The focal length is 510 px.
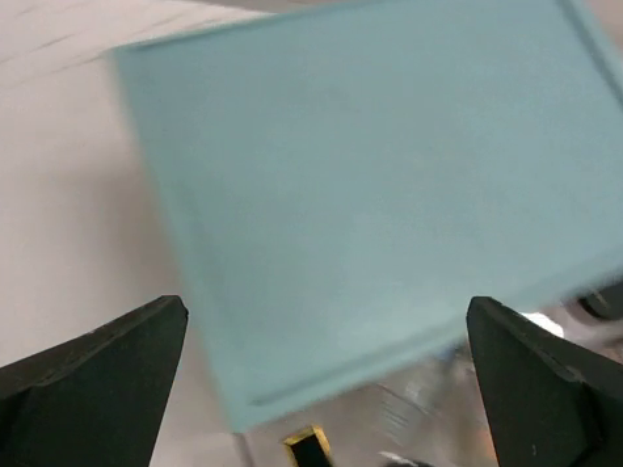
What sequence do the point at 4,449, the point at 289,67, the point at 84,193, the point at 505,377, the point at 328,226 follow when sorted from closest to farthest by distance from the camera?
the point at 4,449, the point at 505,377, the point at 328,226, the point at 289,67, the point at 84,193

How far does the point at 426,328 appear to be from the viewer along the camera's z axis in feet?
0.90

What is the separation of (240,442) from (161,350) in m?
0.29

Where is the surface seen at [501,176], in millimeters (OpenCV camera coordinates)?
(118, -35, 309)

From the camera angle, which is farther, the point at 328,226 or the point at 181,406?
the point at 181,406

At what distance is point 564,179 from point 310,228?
0.542ft

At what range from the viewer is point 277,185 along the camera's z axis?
0.29m

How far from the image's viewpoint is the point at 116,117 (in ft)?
1.56

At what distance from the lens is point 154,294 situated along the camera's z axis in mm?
426

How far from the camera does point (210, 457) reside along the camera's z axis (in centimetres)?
38.9

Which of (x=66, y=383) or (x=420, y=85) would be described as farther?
(x=420, y=85)

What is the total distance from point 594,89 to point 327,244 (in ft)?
0.72

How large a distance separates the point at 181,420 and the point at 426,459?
0.19m

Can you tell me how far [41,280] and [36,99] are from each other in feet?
0.55

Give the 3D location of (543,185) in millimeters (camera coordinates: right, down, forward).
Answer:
(145, -30, 310)

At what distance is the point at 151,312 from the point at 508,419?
0.287 ft

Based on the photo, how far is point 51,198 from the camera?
0.45 meters

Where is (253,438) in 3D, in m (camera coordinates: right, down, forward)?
(-0.044, 0.159, 0.396)

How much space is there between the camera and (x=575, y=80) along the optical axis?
0.34m

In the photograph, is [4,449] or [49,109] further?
[49,109]

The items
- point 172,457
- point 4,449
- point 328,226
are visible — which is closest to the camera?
point 4,449

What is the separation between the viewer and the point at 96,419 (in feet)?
0.32

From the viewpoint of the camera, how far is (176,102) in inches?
12.07
